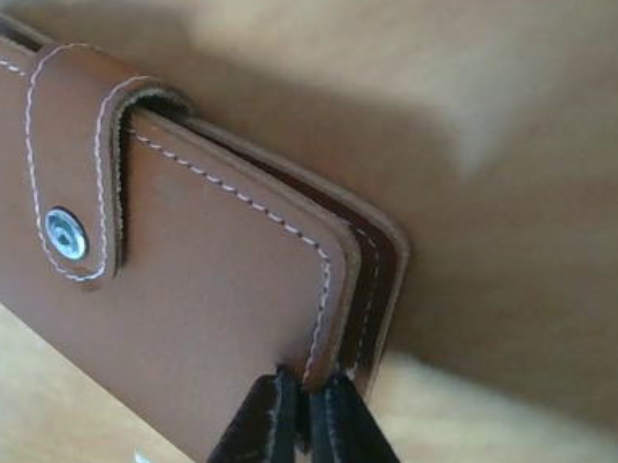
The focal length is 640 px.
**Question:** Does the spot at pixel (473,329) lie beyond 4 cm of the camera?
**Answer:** yes

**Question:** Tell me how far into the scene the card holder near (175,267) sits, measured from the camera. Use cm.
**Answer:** 9.9 cm

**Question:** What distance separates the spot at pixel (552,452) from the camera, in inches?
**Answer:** 3.7 in

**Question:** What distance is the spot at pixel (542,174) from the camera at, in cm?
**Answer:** 7.4 cm

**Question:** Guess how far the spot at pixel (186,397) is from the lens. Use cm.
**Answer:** 11.4 cm

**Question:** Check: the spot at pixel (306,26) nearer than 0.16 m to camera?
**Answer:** yes

